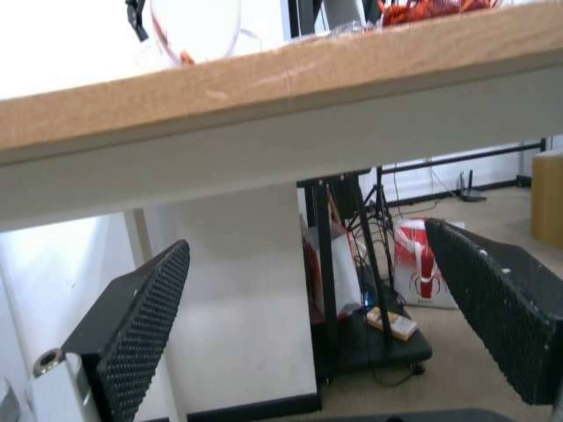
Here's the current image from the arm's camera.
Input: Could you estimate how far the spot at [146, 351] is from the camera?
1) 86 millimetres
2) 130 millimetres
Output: 1
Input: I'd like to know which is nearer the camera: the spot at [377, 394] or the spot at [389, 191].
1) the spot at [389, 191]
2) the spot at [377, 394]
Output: 2
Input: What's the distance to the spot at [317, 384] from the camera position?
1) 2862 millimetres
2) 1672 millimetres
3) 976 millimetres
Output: 3
